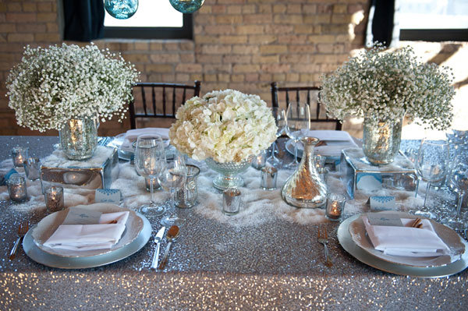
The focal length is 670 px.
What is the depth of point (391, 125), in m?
2.00
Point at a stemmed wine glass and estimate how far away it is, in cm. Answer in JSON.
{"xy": [150, 166], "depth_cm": 186.9}
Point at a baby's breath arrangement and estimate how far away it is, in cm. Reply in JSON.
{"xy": [391, 88], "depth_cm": 193.6}
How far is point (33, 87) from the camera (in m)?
1.91
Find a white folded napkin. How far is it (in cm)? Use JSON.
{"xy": [406, 239], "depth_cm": 166.2}
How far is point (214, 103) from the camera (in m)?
1.89
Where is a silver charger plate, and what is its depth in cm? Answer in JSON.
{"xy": [90, 259], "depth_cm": 163.5}
